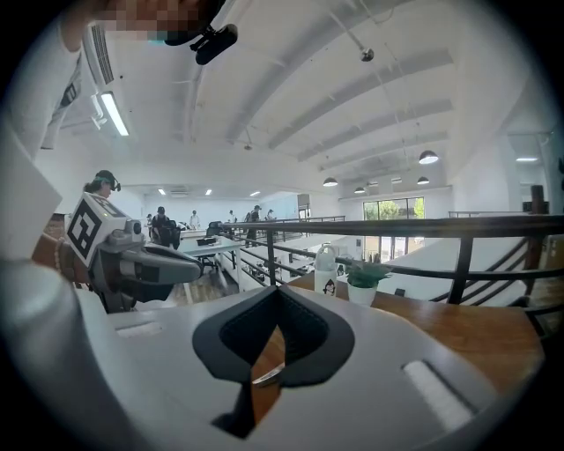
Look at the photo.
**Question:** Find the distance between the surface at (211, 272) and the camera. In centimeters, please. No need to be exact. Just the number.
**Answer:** 258

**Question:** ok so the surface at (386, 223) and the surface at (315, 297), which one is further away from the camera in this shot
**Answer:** surface at (386, 223)

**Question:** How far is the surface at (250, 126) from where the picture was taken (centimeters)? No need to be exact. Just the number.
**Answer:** 309

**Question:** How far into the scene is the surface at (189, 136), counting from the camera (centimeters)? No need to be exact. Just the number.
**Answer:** 279

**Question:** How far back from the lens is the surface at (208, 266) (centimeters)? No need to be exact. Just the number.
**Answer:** 287

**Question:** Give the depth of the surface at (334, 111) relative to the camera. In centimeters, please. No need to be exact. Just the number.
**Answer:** 265

